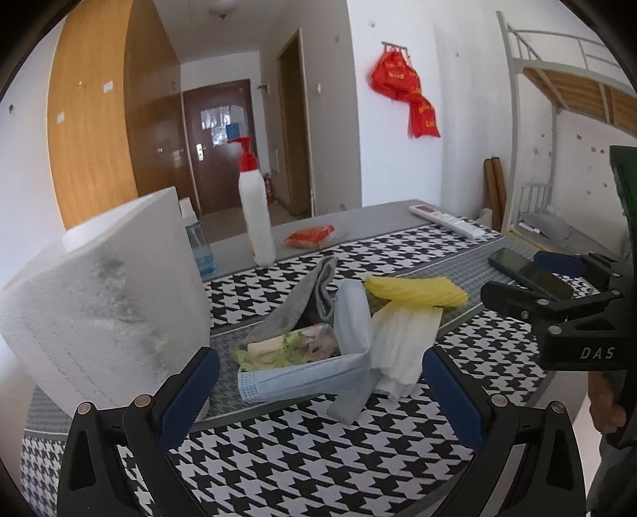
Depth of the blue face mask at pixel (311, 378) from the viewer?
0.147 meters
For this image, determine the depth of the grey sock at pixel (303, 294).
0.232 meters
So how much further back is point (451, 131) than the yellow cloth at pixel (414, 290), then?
1.144 meters
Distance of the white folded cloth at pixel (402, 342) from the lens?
0.210 meters
